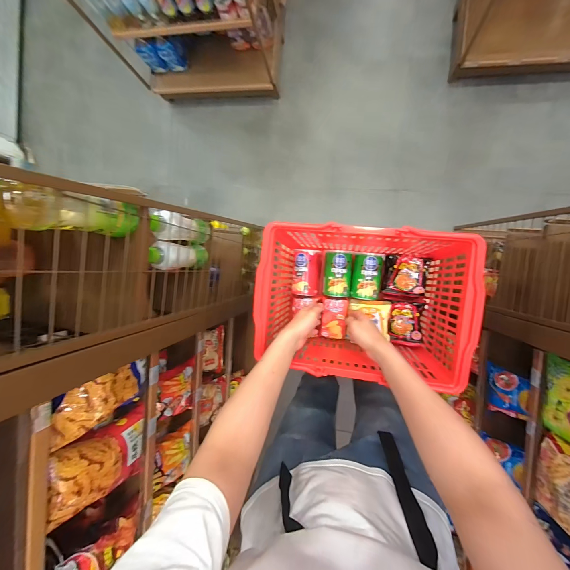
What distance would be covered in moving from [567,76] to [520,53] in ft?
1.202

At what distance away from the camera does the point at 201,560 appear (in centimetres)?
25.5

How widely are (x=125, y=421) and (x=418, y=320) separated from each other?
0.703 meters

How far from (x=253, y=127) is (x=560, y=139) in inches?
55.19

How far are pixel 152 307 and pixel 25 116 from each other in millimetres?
2074

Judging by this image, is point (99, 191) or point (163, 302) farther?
point (163, 302)

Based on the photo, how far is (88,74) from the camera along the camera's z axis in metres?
1.600

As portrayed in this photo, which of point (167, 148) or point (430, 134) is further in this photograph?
point (167, 148)

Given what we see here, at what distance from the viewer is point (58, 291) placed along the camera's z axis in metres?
0.360

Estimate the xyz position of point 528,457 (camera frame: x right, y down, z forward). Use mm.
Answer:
(613, 433, 700)

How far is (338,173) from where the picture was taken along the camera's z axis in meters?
1.356

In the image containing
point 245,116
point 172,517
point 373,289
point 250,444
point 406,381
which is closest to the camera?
point 172,517

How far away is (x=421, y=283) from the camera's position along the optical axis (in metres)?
0.638

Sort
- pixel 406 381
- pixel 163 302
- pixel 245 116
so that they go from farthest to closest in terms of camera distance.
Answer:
pixel 245 116 > pixel 163 302 > pixel 406 381

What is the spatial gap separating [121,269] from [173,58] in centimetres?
139.1

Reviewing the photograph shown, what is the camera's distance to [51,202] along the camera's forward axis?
343mm

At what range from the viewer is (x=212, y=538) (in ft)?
0.911

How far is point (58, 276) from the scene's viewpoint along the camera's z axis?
35.7 cm

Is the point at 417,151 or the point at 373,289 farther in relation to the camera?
the point at 417,151

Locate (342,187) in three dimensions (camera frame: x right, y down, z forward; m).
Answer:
(0.280, -0.478, 1.361)

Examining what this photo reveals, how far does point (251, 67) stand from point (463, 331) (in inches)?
60.60

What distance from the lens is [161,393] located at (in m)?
0.764

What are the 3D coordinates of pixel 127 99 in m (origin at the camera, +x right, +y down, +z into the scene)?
(-0.868, -1.017, 1.528)
